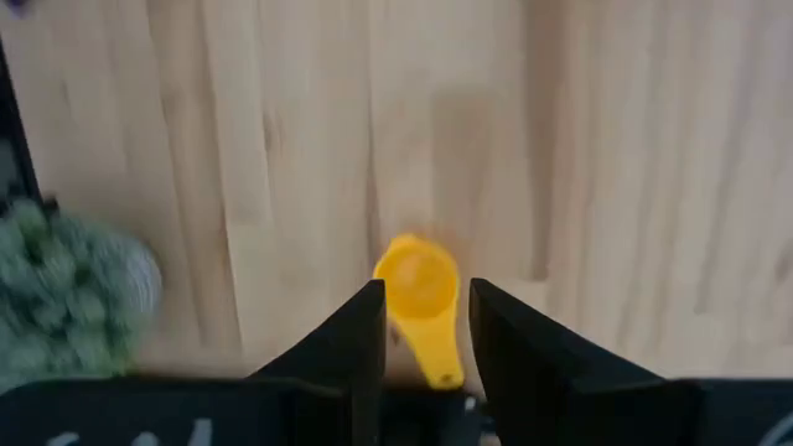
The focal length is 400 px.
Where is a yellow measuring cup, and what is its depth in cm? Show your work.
Pixel: (416, 266)
Endpoints: (413, 235), (421, 370)
Size in the image = √((421 - 413)² + (370 - 235)²) = 135 px
Physical size ≈ 11.3 cm
Depth = focal length · physical size / size in the image = 400 · 11.3 / 135 = 33.5 cm
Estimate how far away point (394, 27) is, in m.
0.297
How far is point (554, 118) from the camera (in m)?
0.294
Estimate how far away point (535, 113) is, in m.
0.295
